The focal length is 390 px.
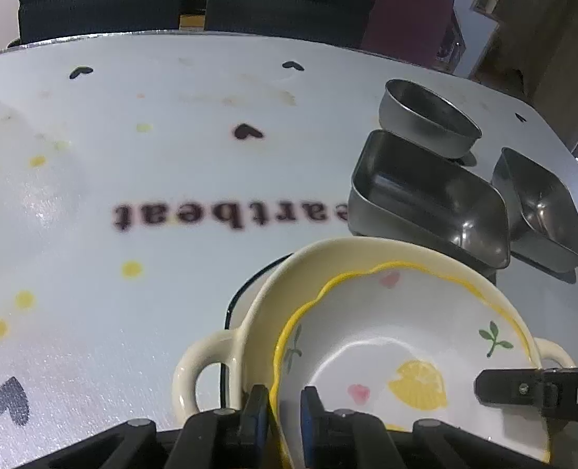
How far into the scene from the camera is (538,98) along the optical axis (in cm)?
223.0

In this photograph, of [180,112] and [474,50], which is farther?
[474,50]

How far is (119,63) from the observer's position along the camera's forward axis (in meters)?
0.380

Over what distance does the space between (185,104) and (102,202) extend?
0.139m

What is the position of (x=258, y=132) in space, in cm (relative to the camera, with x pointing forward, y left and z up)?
(33.6, 2.6, 9.0)

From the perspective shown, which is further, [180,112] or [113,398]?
[180,112]

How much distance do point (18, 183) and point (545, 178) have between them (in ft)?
1.680

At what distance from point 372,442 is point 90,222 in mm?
231

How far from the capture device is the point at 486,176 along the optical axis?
391mm

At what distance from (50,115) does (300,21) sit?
0.656 meters

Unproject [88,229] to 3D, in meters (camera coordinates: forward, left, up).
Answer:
(0.236, 0.133, 0.008)

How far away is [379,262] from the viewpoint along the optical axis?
0.622ft

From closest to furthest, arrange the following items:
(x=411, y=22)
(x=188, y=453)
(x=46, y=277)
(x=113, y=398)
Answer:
(x=188, y=453) → (x=113, y=398) → (x=46, y=277) → (x=411, y=22)

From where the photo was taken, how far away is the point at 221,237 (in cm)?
25.4

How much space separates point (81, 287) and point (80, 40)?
0.385m

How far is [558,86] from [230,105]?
2649mm

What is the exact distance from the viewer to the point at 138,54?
39.9 cm

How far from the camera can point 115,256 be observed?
0.747ft

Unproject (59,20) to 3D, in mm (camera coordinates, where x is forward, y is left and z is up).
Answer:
(635, 475, 484)

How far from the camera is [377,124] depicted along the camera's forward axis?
15.47 inches

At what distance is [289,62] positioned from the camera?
0.441 m

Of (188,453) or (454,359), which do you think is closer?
(188,453)

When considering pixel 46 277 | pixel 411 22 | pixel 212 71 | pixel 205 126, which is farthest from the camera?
pixel 411 22
